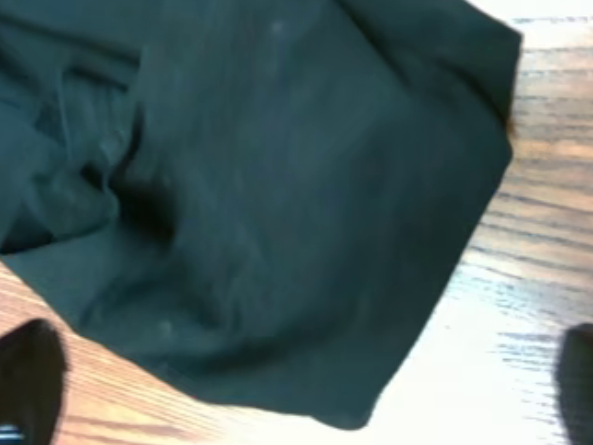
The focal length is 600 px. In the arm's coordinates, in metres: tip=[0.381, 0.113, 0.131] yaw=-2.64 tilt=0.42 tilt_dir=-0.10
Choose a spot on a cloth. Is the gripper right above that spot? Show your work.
Cloth: pixel (174, 100)
Going straight down, the gripper lands at: (438, 162)
Error right in the image ≈ -0.110 m
Error up in the image ≈ 0.018 m
Image right, in the arm's axes = (cos(yaw), sin(yaw)) = (cos(-2.64), sin(-2.64)) = (-0.877, -0.481)
Image up, in the arm's axes = (-sin(yaw), cos(yaw)) = (0.481, -0.877)
Move = error right · image right + error up · image up = -0.110 · (-0.877, -0.481) + 0.018 · (0.481, -0.877) = (0.105, 0.037) m
Goal = tip + move = (0.381, 0.113) + (0.105, 0.037) = (0.486, 0.150) m
Length of the move = √(0.105² + 0.037²) = 0.111 m
Lined up (within 0.02 m)? 0.111 ≥ 0.02, so no
